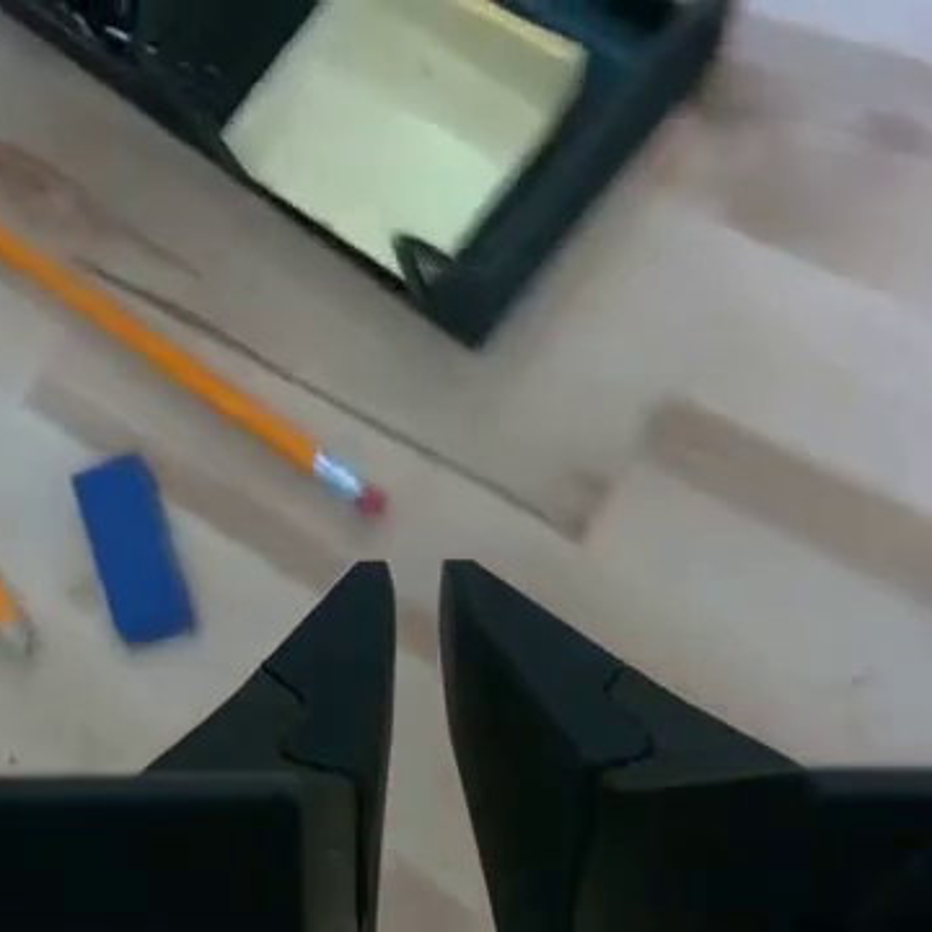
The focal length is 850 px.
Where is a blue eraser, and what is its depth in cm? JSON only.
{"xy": [115, 490], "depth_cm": 22.5}
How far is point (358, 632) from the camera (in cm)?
8.3
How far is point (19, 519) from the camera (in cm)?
23.8
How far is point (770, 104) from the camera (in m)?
0.21
